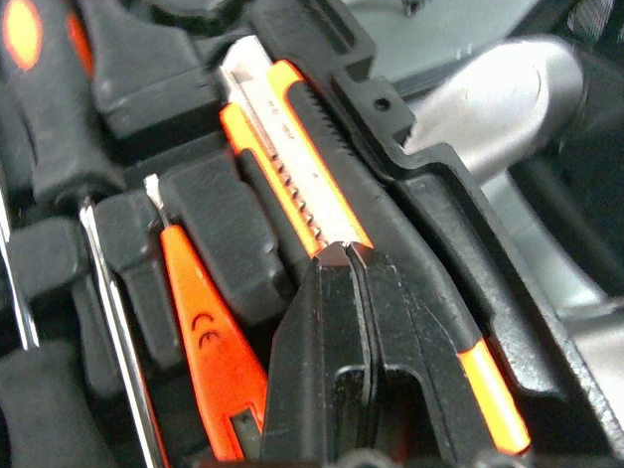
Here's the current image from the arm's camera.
Along the optical axis, the point at <90, 72> is offset behind the point at <30, 296> by 3cm.
Ranking the point at <163, 113> and the small orange tester pen at <207, 335> by depth, the farther comes out as the point at <163, 113>.
For the point at <467, 90> versus the point at <16, 237>, the deeper object is the point at <467, 90>.
The depth at the point at <48, 96> is 12cm.
